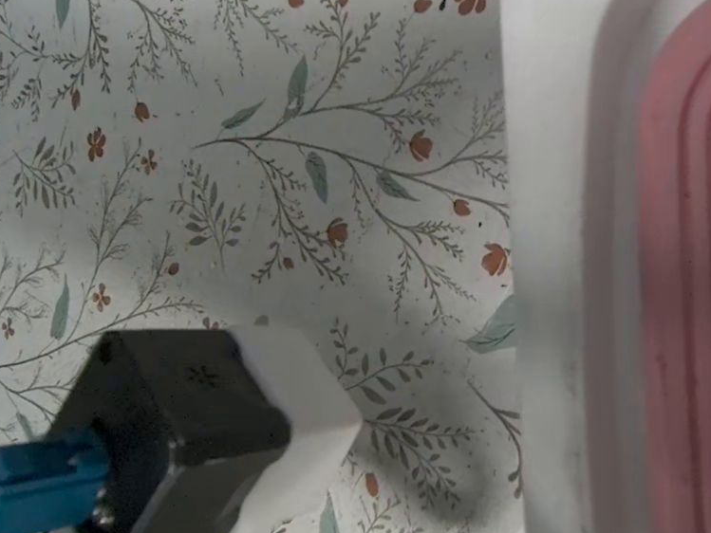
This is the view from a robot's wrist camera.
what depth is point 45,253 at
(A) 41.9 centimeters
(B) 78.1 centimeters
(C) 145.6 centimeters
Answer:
(A) 41.9 centimeters
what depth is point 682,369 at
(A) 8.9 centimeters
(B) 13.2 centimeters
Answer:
(A) 8.9 centimeters
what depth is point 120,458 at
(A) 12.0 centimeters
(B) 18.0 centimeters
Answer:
(A) 12.0 centimeters
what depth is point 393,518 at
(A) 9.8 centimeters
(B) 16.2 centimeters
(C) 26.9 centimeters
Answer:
(C) 26.9 centimeters
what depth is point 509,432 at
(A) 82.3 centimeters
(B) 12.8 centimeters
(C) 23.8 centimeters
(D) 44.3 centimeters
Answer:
(C) 23.8 centimeters
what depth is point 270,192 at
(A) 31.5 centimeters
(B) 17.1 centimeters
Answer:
(A) 31.5 centimeters
